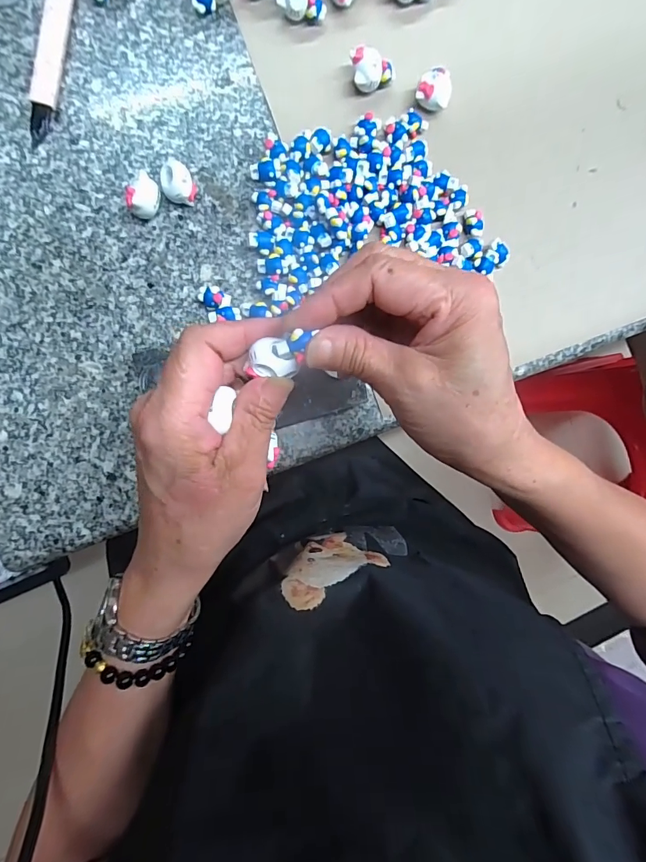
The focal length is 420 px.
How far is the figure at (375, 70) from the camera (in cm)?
31.7
